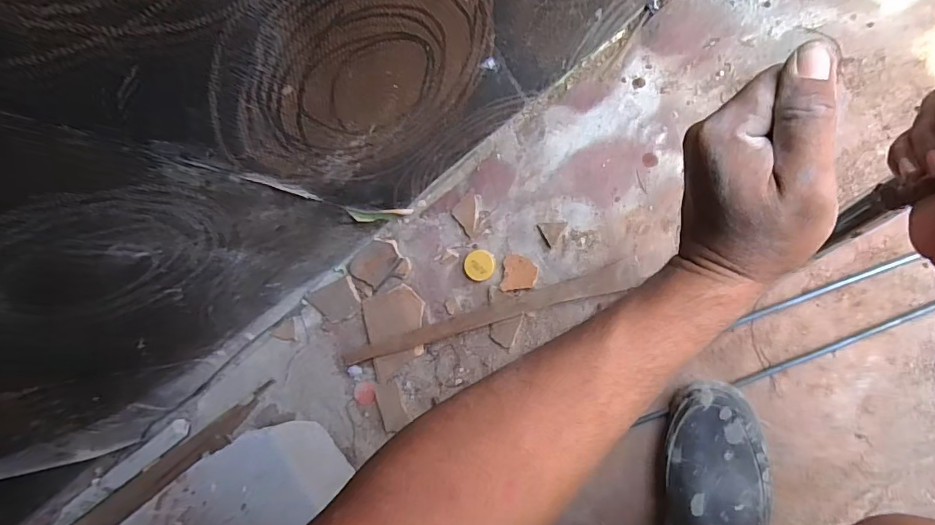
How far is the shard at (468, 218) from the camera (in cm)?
63.8
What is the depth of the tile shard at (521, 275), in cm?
62.5
